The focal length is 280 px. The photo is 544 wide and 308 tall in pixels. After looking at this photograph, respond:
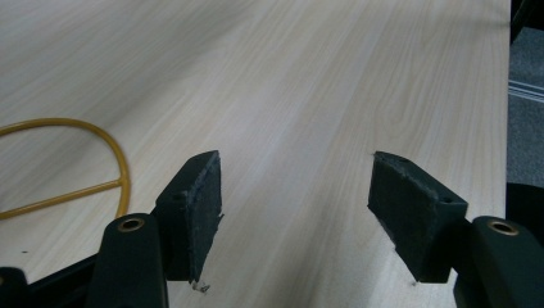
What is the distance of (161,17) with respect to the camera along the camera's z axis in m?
0.295

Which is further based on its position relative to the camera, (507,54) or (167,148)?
(507,54)

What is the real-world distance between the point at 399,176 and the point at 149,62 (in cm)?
23.9

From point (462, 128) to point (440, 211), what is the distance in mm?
157

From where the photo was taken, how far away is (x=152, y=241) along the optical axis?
61 mm

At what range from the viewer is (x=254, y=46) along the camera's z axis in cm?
25.7

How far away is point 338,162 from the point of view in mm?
179

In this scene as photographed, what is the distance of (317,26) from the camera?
10.82 inches

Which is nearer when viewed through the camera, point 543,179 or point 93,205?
point 93,205

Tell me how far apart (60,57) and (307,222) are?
0.273m

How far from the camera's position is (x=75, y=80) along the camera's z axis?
238 mm

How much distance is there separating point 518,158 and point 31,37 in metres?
1.274

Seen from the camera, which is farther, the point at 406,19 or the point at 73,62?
the point at 406,19

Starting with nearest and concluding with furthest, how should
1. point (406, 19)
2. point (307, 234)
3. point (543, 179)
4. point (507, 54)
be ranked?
point (307, 234) → point (507, 54) → point (406, 19) → point (543, 179)

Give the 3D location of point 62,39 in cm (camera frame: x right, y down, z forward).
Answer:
(-20.9, -11.5, 27.6)

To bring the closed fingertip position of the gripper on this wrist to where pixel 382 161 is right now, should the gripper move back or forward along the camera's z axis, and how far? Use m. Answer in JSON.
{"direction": "back", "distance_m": 0.017}

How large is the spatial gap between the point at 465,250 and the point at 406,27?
262 mm

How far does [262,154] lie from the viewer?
0.185 meters

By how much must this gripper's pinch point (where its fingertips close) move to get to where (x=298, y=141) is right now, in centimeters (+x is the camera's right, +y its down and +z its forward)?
(0.8, -1.5, 7.8)

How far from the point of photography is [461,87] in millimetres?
217

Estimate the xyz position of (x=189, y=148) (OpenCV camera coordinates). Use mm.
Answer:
(-56, -4, 191)

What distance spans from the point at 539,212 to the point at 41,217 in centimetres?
40.1

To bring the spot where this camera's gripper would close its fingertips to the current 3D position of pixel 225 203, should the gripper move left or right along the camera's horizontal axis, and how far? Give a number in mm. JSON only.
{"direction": "left", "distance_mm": 38}

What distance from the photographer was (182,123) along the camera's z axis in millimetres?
204

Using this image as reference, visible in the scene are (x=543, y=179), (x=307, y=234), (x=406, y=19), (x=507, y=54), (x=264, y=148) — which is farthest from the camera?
(x=543, y=179)

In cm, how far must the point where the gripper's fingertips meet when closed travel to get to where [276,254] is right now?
5.9

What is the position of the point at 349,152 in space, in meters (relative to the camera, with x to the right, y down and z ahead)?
(0.052, -0.001, 0.184)
